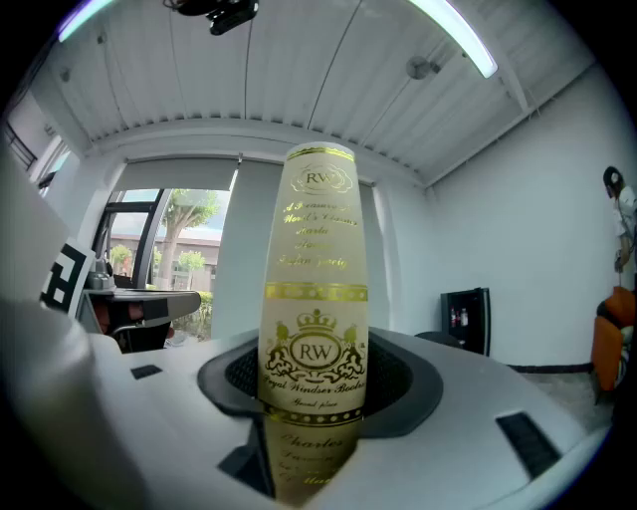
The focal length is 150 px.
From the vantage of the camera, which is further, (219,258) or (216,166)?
(216,166)

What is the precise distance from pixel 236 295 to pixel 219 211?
2.662 ft

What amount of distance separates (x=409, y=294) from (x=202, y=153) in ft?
9.107

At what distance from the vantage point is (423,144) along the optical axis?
1.561 m

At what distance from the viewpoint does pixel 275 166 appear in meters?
1.559

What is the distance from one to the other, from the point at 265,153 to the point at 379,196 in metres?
1.536

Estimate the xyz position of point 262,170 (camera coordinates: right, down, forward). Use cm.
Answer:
(-63.7, -91.6, 148.6)

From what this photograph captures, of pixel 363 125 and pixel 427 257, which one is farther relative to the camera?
pixel 427 257

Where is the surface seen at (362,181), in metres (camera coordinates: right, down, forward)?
(0.610, -1.022, 1.982)

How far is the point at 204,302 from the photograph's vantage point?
1.041m

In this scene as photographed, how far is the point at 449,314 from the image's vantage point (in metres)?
1.319

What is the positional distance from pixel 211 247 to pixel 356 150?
1988mm

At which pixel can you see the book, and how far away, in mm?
[314, 300], 68 mm

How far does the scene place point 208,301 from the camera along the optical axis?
1.055 m

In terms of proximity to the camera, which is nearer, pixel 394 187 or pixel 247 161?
pixel 247 161

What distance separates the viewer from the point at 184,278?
1039mm

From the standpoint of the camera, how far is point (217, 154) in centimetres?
129.2

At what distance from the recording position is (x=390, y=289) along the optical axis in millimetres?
1593
